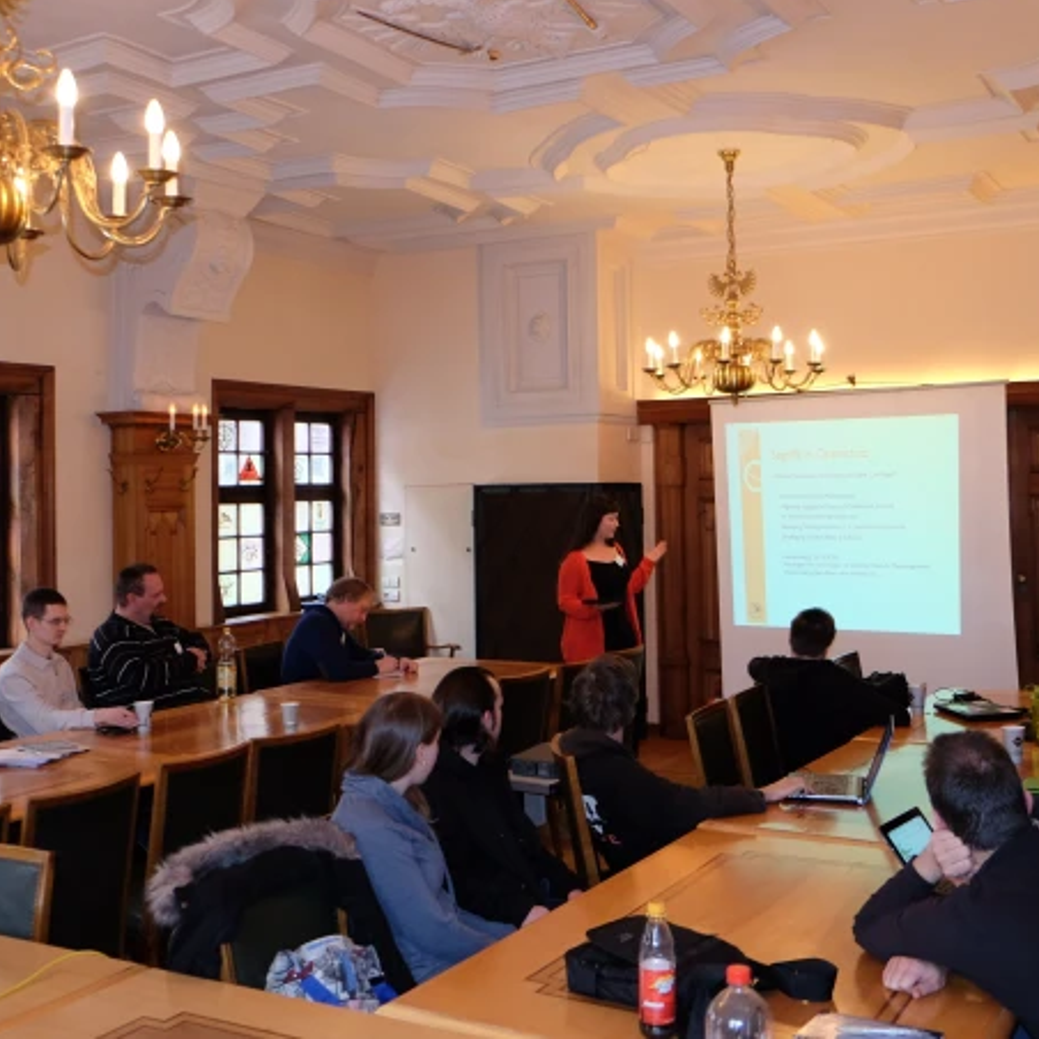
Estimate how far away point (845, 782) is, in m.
4.268
